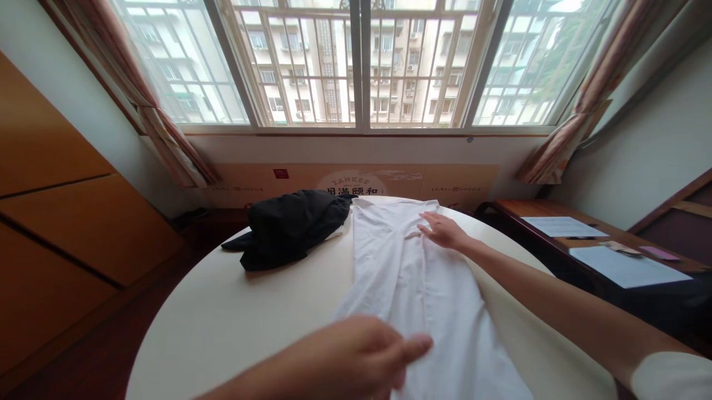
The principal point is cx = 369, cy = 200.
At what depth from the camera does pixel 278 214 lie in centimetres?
40.6

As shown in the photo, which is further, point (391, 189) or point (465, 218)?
point (391, 189)

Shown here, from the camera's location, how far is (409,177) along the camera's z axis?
4.748 ft

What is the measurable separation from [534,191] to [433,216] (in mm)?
1509

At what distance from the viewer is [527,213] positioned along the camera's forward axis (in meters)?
1.167

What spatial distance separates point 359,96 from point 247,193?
52.27 inches

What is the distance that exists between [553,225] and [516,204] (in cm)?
33.2

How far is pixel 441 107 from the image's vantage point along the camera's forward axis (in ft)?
5.197

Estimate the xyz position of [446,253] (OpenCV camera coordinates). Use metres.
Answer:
(0.185, 0.169, 0.426)

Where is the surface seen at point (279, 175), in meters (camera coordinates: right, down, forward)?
(-0.720, -0.268, 1.431)

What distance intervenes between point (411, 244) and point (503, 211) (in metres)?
1.115

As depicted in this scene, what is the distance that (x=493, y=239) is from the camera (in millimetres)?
516

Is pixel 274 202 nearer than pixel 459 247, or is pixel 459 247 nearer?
pixel 459 247

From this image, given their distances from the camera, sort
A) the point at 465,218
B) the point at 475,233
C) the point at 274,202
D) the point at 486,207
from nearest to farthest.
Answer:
the point at 274,202
the point at 475,233
the point at 465,218
the point at 486,207

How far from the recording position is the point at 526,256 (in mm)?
434

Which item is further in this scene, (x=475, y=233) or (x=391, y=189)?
(x=391, y=189)

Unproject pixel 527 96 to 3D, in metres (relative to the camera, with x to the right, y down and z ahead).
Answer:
(1.359, -1.186, 1.523)

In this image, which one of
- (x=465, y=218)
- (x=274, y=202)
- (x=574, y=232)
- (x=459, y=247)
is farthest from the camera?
(x=574, y=232)

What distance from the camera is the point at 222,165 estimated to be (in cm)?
137.2

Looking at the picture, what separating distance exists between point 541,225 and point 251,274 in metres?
1.387

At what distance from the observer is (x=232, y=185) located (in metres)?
1.455

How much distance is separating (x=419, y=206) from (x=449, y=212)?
0.114 meters

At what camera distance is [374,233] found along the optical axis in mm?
508
